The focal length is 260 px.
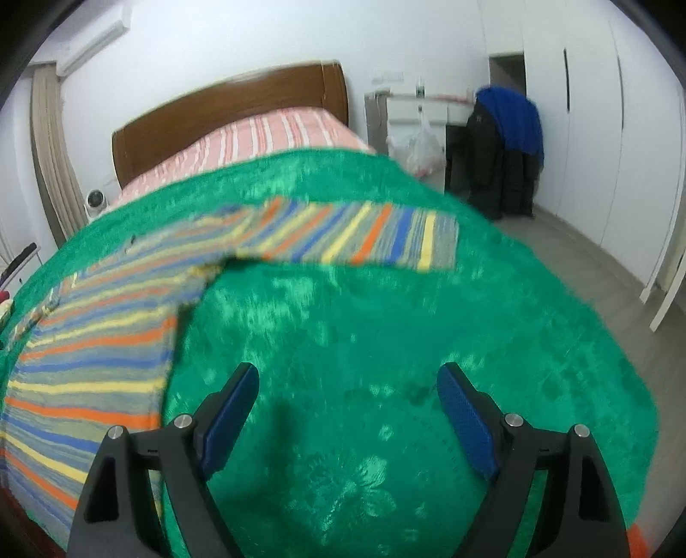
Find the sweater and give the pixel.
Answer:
(107, 344)

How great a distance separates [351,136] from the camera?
3.832 ft

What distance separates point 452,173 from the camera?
4.845 ft

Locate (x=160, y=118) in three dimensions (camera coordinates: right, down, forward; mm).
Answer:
(-1248, -1178, 1162)

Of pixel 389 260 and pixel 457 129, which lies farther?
pixel 457 129

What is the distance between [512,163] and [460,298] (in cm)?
166.1

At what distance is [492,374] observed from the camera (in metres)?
0.127

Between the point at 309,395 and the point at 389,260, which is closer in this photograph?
the point at 309,395

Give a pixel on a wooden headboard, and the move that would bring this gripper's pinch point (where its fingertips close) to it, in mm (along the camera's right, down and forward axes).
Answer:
(223, 116), offset (-776, -1158, 1149)

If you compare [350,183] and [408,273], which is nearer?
[408,273]

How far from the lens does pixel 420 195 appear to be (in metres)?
0.406

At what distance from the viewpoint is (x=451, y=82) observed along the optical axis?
1.436m

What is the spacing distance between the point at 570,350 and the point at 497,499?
128 millimetres

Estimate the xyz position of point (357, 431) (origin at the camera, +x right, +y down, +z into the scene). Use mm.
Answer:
(6, 68, 121)

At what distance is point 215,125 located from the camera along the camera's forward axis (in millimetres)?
1292

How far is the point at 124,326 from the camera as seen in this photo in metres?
0.191

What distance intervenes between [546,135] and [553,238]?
0.725 m

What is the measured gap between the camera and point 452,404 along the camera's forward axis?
9.4 cm

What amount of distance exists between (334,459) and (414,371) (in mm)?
65
